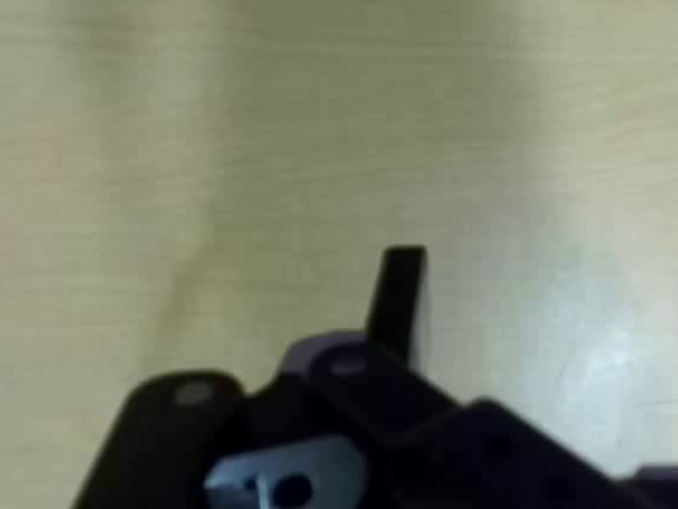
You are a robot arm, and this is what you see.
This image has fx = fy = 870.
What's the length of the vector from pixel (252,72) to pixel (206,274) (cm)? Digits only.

12

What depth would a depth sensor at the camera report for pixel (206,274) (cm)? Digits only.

53

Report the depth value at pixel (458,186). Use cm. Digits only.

48

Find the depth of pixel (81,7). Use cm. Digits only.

48

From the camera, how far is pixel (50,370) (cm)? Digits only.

57

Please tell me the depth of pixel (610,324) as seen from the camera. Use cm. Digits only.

50

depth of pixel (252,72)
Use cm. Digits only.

48

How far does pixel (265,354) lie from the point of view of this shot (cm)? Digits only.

54

